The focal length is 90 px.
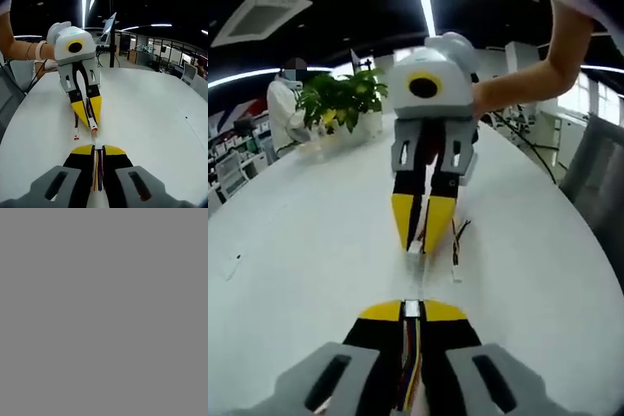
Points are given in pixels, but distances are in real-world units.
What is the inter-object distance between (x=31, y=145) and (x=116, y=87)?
0.331 meters

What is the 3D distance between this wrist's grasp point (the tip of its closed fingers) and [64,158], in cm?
7.9

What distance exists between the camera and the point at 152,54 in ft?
13.028

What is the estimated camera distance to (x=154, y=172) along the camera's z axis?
11.2 cm

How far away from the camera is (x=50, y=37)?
11.0cm

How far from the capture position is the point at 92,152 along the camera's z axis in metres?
0.091

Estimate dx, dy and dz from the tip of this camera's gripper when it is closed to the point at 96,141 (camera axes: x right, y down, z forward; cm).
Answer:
(-1.4, 1.6, 3.9)

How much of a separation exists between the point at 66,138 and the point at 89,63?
0.156 m

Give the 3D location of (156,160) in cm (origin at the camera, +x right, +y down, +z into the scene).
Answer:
(10.6, 11.0, 13.1)

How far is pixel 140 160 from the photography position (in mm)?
136

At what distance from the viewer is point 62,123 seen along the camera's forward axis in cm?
19.3

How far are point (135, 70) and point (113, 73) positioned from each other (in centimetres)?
24.3

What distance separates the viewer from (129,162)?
0.219 ft

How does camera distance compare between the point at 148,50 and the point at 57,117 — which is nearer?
the point at 57,117

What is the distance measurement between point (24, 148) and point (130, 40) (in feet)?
21.483

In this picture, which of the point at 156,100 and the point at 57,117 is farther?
the point at 156,100

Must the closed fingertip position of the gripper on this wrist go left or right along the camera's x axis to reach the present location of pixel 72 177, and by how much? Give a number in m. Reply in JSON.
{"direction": "left", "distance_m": 0.020}

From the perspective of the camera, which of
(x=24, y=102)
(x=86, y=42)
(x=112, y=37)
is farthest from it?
(x=112, y=37)

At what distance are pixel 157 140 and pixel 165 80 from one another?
52.7cm

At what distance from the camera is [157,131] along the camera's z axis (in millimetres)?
190

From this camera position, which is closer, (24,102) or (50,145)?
(50,145)

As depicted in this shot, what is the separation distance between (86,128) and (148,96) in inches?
10.23

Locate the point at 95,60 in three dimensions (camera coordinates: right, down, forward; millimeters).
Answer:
(-16, -89, 170)

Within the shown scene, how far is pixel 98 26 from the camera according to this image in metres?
4.336

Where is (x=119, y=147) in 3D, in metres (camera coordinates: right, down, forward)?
(0.031, 0.082, 0.158)

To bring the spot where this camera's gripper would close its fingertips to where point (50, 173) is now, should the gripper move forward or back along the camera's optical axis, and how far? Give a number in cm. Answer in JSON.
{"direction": "back", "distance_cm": 8.6}

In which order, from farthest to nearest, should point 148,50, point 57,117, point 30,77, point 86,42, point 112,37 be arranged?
point 148,50 > point 30,77 > point 112,37 > point 57,117 > point 86,42
